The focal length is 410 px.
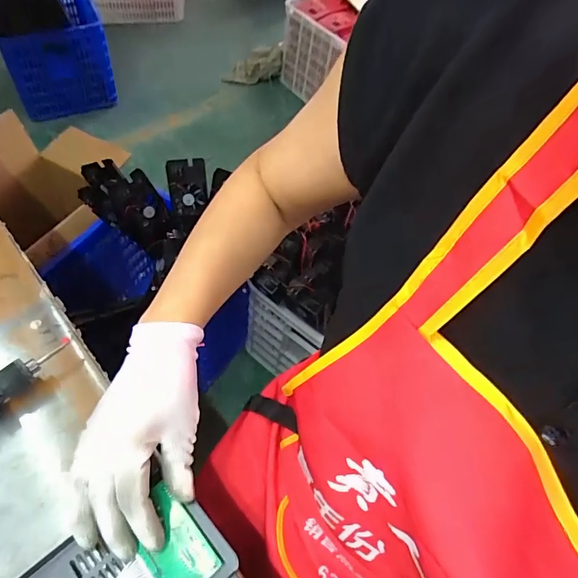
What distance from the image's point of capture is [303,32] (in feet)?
6.608

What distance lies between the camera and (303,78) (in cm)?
211.5

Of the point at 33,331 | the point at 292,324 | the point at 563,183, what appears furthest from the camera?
the point at 292,324

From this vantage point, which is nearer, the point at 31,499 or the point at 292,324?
the point at 31,499

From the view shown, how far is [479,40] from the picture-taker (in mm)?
199

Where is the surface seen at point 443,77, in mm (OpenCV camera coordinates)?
(65, -91, 207)

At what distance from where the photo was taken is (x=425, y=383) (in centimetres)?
23.8

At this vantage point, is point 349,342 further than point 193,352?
No

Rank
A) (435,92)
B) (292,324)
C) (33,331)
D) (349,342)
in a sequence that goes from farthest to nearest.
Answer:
(292,324)
(33,331)
(349,342)
(435,92)

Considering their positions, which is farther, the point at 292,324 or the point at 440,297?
the point at 292,324

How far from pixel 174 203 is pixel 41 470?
2.782 ft

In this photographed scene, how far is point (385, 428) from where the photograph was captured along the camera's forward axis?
26.0 centimetres

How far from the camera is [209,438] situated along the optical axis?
3.758 feet

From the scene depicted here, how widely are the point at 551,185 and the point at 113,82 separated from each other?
231.6cm

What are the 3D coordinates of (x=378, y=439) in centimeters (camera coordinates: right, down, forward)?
(5.5, 9.7, 26.6)

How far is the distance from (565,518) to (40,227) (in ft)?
4.470

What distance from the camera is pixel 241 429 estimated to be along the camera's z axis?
1.631 ft

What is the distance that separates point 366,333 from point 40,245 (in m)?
1.013

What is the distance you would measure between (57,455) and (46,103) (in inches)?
80.01

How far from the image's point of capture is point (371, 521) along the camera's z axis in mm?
314

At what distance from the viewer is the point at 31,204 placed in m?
1.163

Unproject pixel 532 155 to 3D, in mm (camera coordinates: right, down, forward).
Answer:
(94, -51, 191)

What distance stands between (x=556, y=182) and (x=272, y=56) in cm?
227.8
